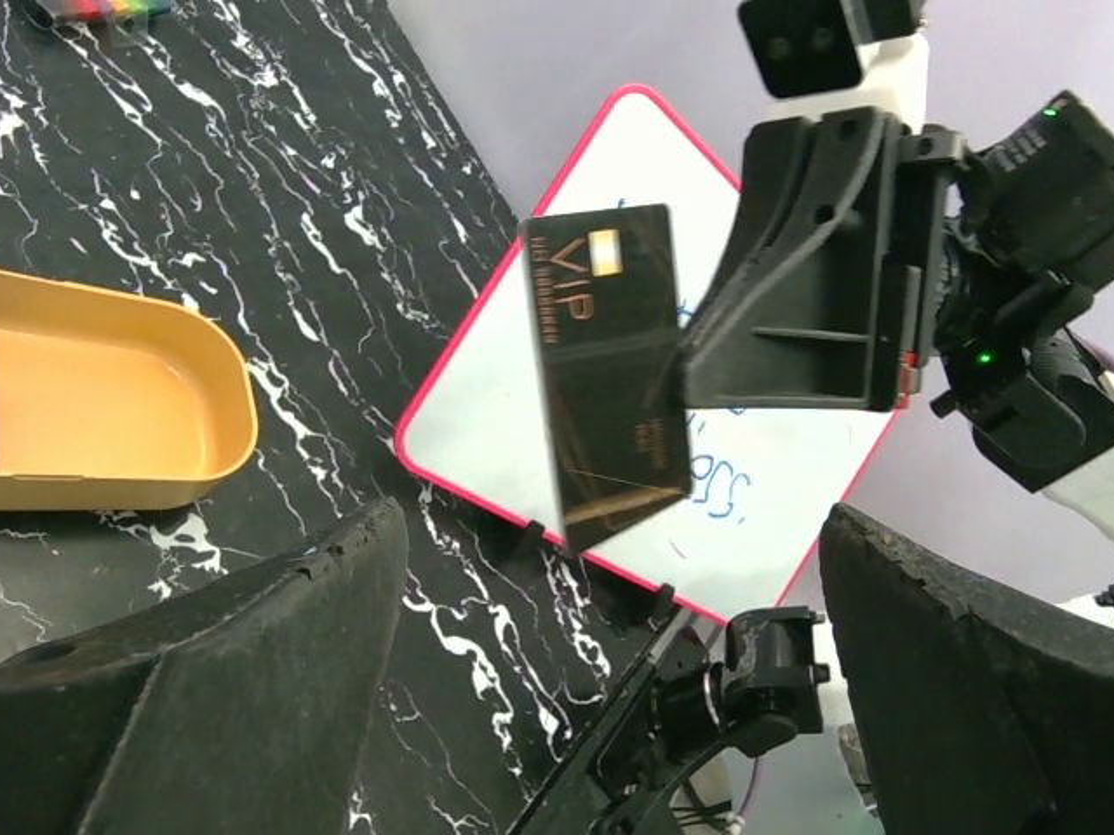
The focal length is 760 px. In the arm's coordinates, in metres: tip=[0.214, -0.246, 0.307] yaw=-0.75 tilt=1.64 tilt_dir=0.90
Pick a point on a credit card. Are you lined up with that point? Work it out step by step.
Credit card: at (596, 253)
Spot straight below the gripper: (34, 832)
Gap right in the picture ≈ -0.015 m, ignoring height (the point only appears right of the landing spot because of the viewpoint)
Gap up in the picture ≈ 0.072 m
Picture right, in the arm's axes = (cos(yaw), sin(yaw)) = (cos(-0.75), sin(-0.75)) = (0.732, -0.682)
Picture up, in the arm's axes = (-sin(yaw), cos(yaw)) = (0.682, 0.732)
Move = gap right × picture right + gap up × picture up = -0.015 × (0.732, -0.682) + 0.072 × (0.682, 0.732) = (0.038, 0.063) m
Goal = tip + move = (0.214, -0.246) + (0.038, 0.063) = (0.252, -0.183) m
Length of the move = √(0.038² + 0.063²) = 0.074 m
Lined up (within 0.02 m)? 0.074 ≥ 0.02, so no
